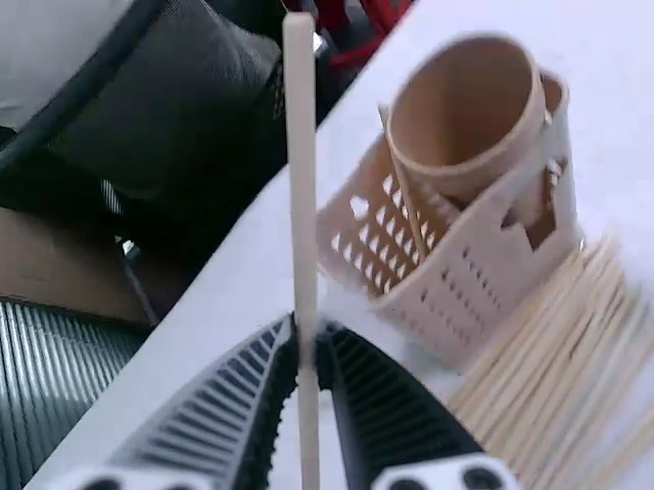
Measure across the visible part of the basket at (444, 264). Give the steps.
Physical span: about 14.0 cm
Edge pixels: (378, 314), (559, 80)
Span in the image = sqrt((559 - 378)^2 + (314 - 80)^2) = 296 px
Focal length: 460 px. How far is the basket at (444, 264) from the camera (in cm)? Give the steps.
Depth = focal length * physical span / span in the image = 460 * 14.0 / 296 = 21.8 cm
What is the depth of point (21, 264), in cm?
107.1
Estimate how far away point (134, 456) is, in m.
0.083
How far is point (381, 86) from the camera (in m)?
0.491
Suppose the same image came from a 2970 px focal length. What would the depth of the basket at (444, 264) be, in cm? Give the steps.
Depth = focal length * physical span / span in the image = 2970 * 14.0 / 296 = 140.5 cm
